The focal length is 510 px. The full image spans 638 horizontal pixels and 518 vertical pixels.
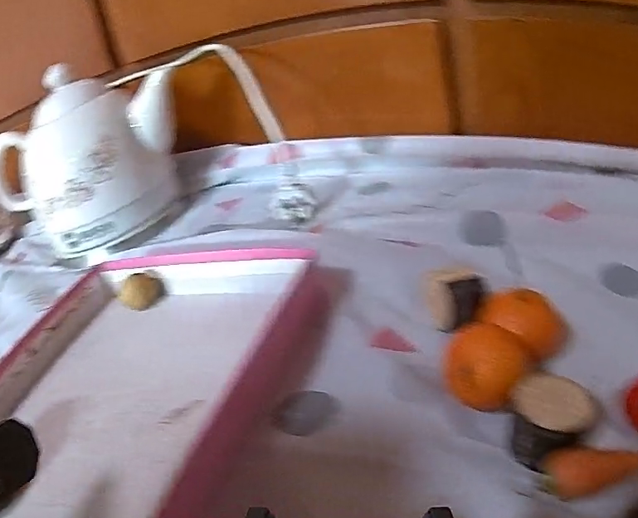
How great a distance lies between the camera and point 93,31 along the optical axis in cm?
53.8

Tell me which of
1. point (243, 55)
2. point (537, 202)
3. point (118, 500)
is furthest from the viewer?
point (243, 55)

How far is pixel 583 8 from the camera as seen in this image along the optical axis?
373 mm

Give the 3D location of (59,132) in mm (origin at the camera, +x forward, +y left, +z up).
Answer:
(419, 235, 128)

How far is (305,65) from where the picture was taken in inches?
19.36

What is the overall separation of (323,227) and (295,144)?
0.148 m

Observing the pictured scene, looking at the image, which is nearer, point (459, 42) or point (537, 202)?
point (537, 202)

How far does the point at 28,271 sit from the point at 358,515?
1.518 feet

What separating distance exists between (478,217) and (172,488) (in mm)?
260

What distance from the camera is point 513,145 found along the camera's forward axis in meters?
0.436

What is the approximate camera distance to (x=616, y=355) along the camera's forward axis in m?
0.232

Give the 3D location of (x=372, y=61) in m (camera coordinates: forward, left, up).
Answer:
(0.468, -0.048, 0.193)

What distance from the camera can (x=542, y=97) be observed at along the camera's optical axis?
16.83 inches

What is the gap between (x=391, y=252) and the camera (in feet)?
1.091

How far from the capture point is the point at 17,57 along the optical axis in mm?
589

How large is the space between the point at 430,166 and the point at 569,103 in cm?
14.7

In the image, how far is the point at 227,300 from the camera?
12.98 inches

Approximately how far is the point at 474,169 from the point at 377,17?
17.3 centimetres

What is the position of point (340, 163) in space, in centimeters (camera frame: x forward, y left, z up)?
(48.6, -2.0, 9.3)

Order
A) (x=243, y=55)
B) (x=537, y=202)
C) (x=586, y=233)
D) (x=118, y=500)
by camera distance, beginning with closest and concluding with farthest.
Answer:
(x=118, y=500) < (x=586, y=233) < (x=537, y=202) < (x=243, y=55)

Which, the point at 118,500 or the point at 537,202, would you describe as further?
the point at 537,202

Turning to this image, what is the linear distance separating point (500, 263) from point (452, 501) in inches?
7.08

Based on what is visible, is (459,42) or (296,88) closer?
(459,42)
